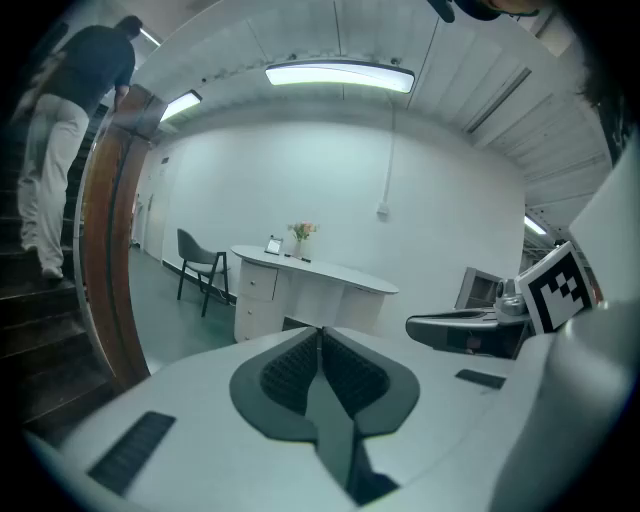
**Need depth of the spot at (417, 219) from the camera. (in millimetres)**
1258 millimetres.

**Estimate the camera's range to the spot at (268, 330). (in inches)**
41.1 inches.

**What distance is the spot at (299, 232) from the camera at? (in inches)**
49.3 inches.

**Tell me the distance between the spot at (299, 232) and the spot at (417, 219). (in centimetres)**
109.4 centimetres.

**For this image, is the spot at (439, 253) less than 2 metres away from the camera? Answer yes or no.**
Yes.

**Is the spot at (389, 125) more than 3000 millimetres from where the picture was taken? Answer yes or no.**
No.

